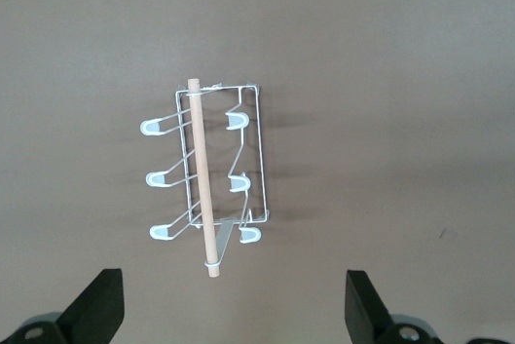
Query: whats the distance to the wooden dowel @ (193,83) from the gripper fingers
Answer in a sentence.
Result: The distance separating the wooden dowel @ (193,83) from the fingertips is 0.314 meters.
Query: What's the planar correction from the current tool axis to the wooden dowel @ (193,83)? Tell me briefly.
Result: It's 0.065 meters to the left and 0.115 meters up.
